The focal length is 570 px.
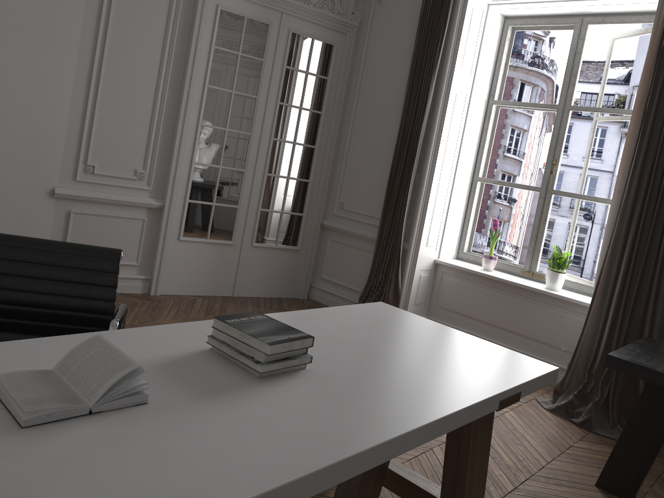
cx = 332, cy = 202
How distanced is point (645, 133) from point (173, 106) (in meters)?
3.58

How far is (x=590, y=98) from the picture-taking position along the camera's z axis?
755cm

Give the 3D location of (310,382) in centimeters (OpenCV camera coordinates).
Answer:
(-6, 52, 166)

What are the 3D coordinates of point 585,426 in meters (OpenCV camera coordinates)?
(1.63, 1.44, 3.68)

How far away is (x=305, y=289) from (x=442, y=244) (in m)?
1.44

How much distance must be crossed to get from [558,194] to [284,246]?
2.52 m

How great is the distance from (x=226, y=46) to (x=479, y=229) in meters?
4.77

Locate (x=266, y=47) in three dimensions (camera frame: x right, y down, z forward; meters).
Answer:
(-0.59, -1.38, 5.10)

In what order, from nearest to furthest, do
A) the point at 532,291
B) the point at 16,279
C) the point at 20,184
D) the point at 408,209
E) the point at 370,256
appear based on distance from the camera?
1. the point at 16,279
2. the point at 20,184
3. the point at 532,291
4. the point at 408,209
5. the point at 370,256

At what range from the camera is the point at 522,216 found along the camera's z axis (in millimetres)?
7936

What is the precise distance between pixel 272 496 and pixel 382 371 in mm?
815

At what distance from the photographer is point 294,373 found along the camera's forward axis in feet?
5.62

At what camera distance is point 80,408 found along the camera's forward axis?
1.24 meters

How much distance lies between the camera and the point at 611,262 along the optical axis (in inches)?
154

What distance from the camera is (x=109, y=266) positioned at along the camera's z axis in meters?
2.12

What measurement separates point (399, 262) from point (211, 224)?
1701 millimetres

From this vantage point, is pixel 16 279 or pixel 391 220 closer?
pixel 16 279

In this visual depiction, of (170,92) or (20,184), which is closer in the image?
(20,184)

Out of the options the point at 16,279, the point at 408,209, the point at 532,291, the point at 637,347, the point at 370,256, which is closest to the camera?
the point at 16,279

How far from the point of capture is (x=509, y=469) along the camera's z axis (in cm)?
296

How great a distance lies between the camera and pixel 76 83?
439cm

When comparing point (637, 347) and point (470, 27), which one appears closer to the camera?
point (637, 347)

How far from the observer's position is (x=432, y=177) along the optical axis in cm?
499
